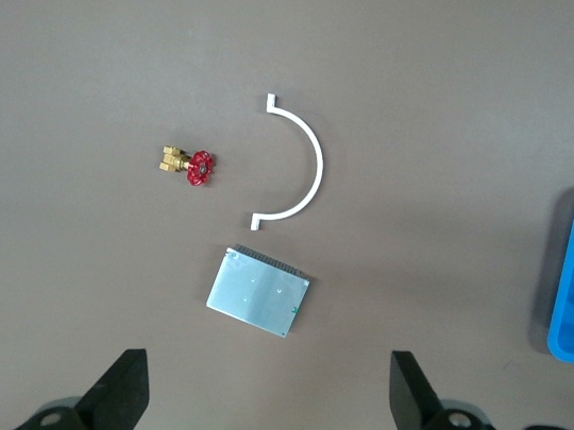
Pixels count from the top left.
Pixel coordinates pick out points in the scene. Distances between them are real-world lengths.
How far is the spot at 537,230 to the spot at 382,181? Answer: 24.4 cm
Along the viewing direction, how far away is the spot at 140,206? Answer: 64.0 cm
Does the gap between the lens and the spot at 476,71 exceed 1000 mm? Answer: No
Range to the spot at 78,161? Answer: 63.6 cm
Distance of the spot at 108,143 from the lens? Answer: 62.8 cm
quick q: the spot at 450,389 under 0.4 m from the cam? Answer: No
